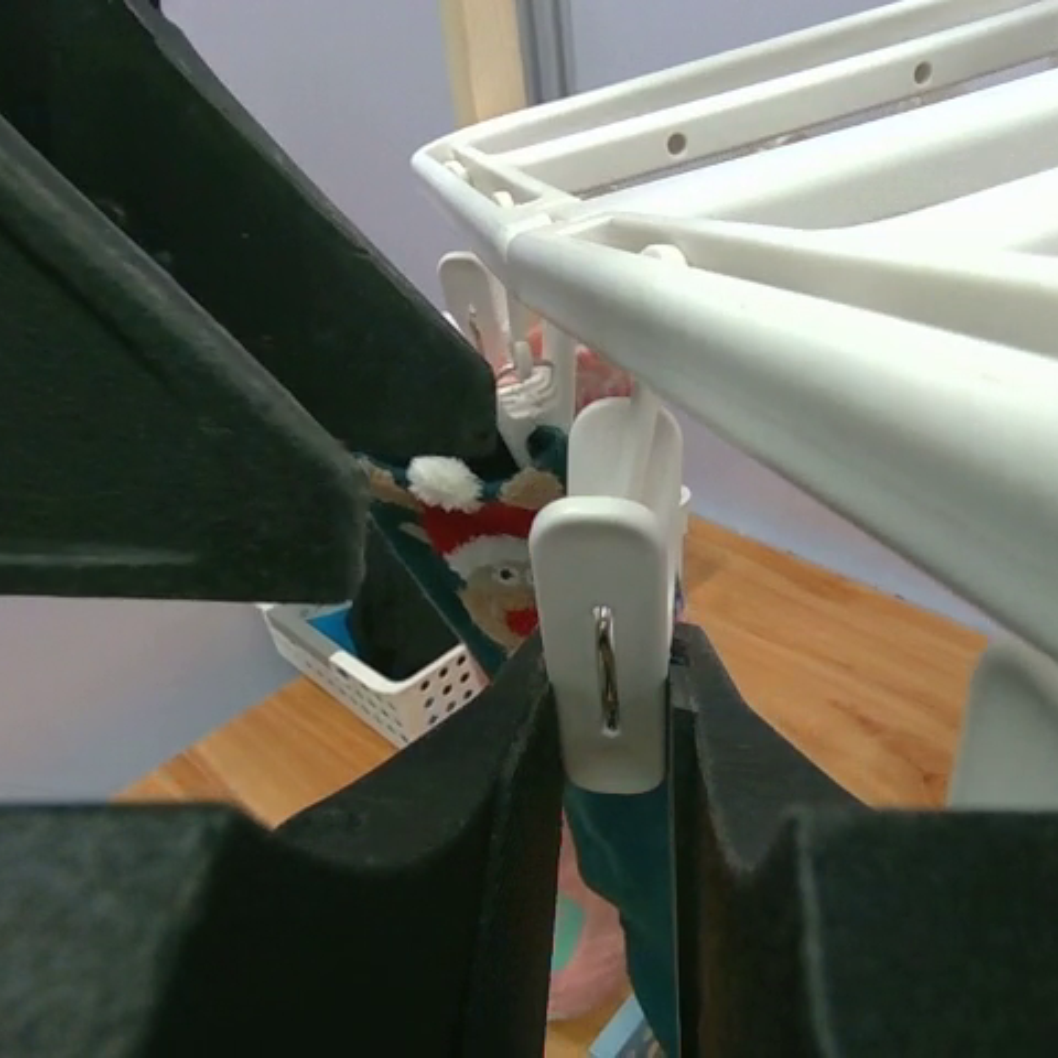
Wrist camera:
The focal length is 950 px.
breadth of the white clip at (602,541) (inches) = 0.6
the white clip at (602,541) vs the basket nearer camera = white clip
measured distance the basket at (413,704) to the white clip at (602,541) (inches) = 20.7
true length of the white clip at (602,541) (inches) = 2.0
